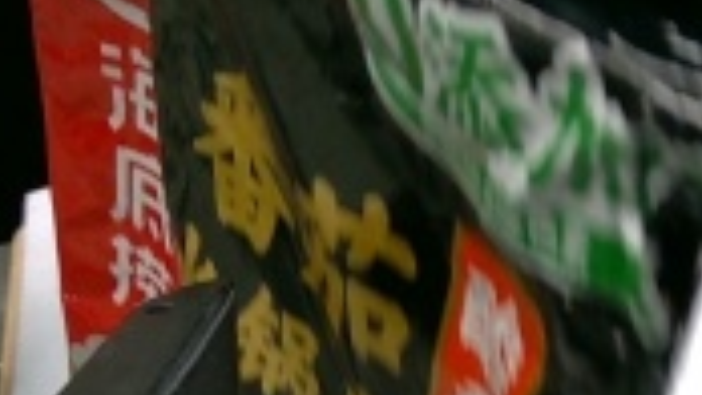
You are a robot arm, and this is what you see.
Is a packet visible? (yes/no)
yes
